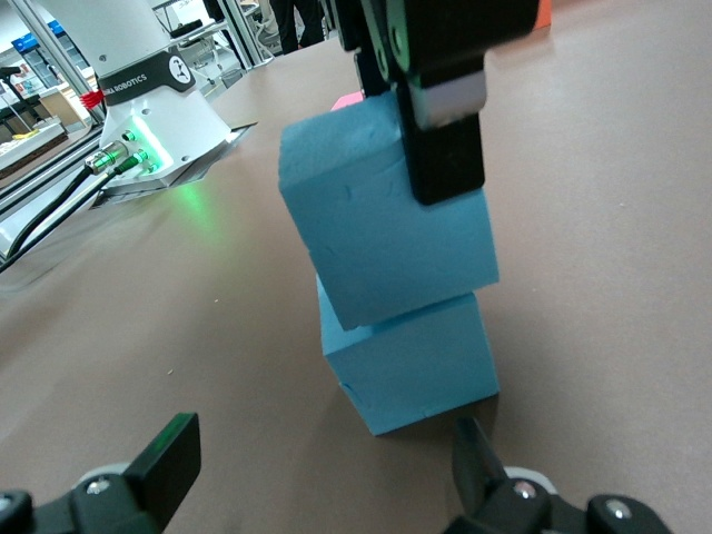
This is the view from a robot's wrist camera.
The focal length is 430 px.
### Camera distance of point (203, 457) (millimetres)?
Somewhere near 226 mm.

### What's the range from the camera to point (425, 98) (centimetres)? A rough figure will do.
Roughly 10 cm.

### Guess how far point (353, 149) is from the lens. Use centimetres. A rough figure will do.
I'd estimate 12 cm.

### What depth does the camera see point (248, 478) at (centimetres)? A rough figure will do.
About 21 cm from the camera.

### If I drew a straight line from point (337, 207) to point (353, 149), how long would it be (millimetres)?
Close to 18 mm.

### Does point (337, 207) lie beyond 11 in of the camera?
no

